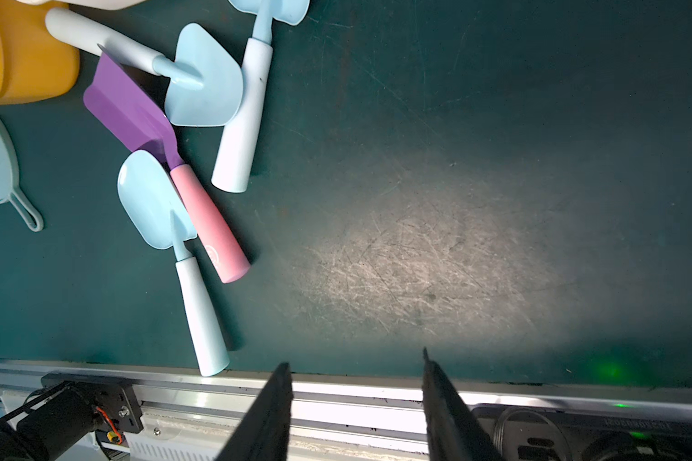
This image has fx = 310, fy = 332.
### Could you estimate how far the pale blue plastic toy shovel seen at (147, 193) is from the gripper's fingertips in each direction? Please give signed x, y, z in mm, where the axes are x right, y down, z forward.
(-188, -68, 190)

